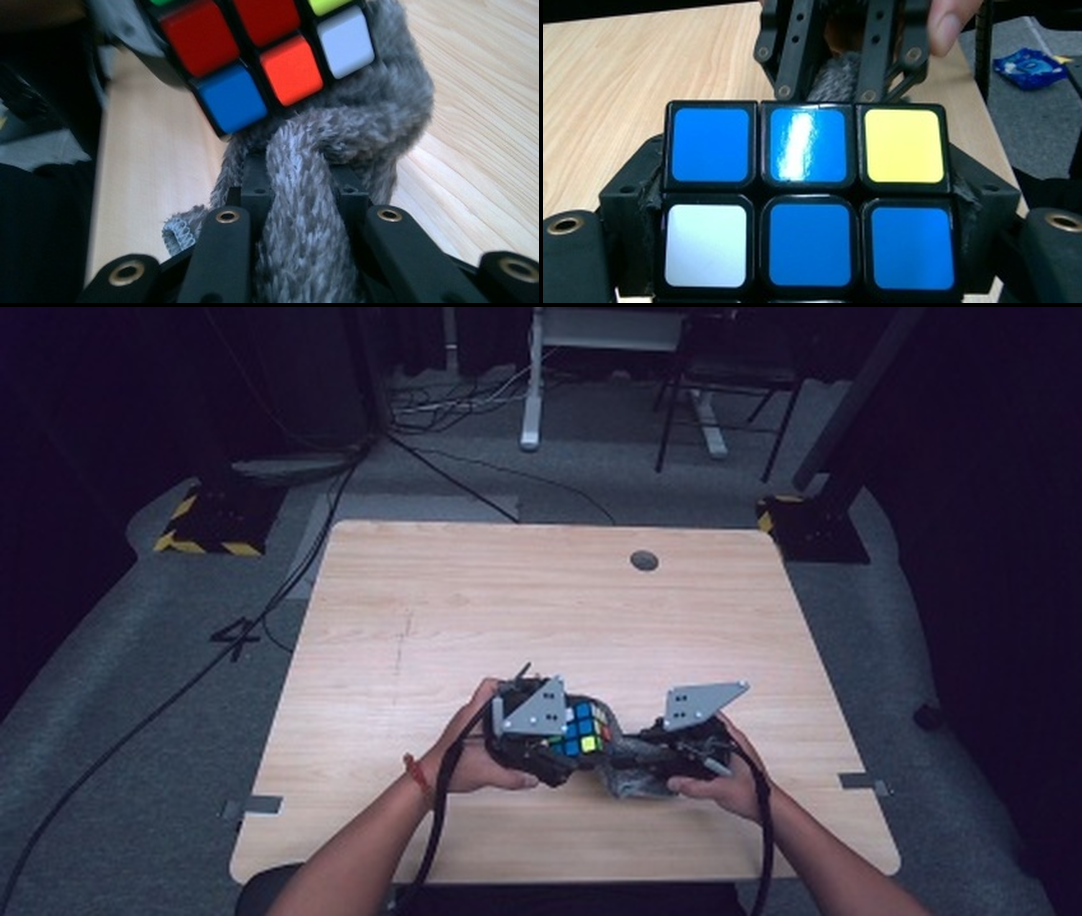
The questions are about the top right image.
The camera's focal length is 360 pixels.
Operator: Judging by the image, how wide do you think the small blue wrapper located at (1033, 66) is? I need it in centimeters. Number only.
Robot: 19.8
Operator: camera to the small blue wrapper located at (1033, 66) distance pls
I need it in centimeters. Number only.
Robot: 132.9
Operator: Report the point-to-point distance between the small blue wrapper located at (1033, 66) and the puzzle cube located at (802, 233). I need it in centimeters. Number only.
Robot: 164.4
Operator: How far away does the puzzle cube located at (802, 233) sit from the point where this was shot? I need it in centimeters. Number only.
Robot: 7.4
